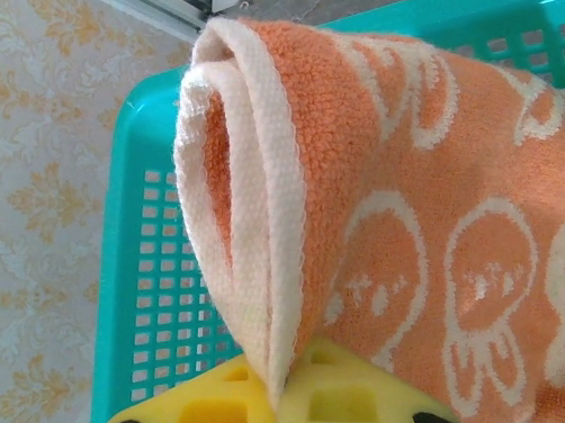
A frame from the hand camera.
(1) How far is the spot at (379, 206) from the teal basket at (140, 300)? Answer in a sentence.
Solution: distance from the spot at (379, 206) to the teal basket at (140, 300) is roughly 192 millimeters
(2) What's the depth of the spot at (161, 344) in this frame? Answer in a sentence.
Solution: From the lens, the spot at (161, 344) is about 262 millimeters away.
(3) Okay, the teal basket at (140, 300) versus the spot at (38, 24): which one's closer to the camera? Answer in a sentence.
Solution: Between the teal basket at (140, 300) and the spot at (38, 24), the lens is nearest to the teal basket at (140, 300).
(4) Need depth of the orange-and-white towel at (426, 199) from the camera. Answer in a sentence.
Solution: The depth at the orange-and-white towel at (426, 199) is 116 millimeters.
